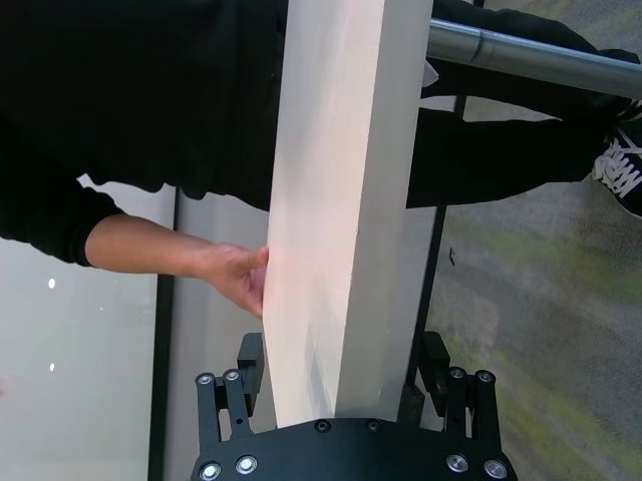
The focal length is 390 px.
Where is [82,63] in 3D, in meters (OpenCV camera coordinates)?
(-0.278, -0.216, 0.464)

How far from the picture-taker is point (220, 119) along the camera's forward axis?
1.748 ft

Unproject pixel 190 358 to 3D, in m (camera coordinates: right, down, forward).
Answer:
(-0.462, 0.416, 1.434)

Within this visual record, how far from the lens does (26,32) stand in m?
0.435

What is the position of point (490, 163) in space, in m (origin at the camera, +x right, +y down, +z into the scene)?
(0.328, -0.153, 0.740)

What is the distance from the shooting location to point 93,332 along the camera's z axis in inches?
52.26

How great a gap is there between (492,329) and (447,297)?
0.859 feet

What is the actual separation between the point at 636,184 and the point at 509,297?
48.3 centimetres

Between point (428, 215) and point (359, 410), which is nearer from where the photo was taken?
point (359, 410)

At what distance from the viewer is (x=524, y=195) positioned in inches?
44.61

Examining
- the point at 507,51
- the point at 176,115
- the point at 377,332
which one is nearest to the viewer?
the point at 377,332

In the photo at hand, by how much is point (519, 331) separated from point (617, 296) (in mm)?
308

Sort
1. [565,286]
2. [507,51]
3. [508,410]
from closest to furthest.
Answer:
[507,51], [565,286], [508,410]

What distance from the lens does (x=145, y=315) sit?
1358 mm

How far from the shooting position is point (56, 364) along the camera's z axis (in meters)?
1.319

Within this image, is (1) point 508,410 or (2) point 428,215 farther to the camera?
(2) point 428,215

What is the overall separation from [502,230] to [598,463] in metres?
0.634

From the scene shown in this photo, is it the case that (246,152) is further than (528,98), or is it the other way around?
(528,98)

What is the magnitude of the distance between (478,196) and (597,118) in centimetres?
28.6

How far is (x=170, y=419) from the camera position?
1.457 metres

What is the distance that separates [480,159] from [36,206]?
73.9 cm

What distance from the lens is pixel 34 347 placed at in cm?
129.2

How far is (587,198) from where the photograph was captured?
93.4 centimetres
